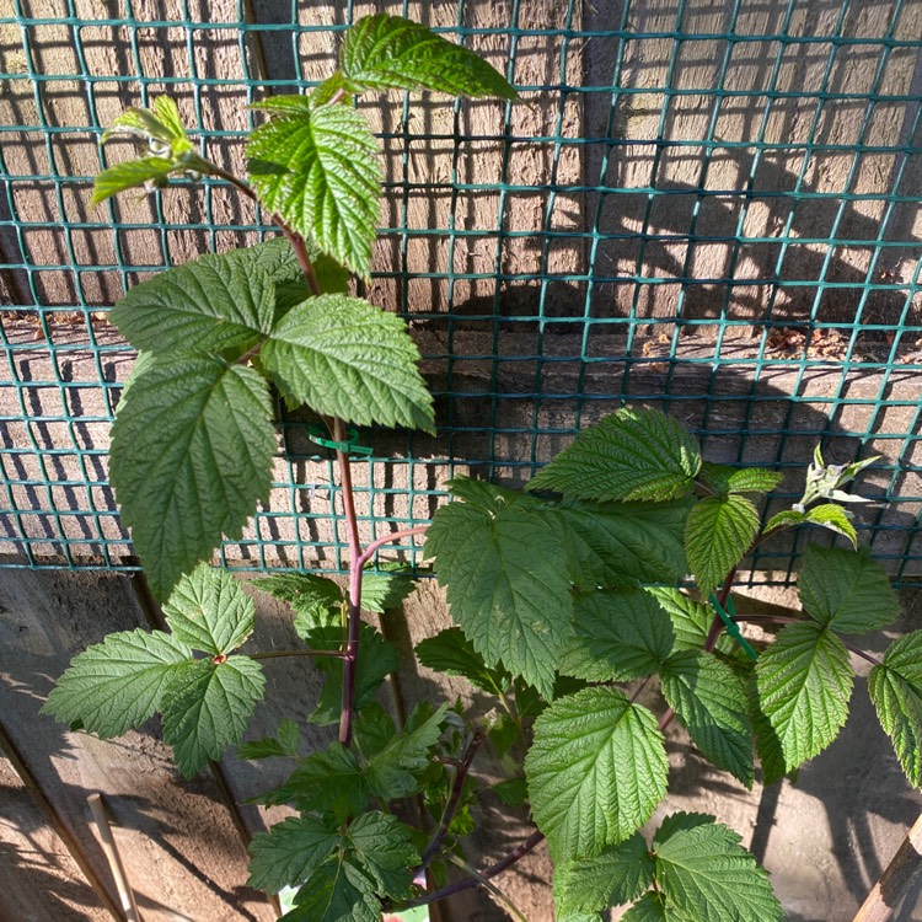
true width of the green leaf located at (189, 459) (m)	0.066
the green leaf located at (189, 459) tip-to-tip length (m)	0.101
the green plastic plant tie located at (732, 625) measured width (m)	0.006
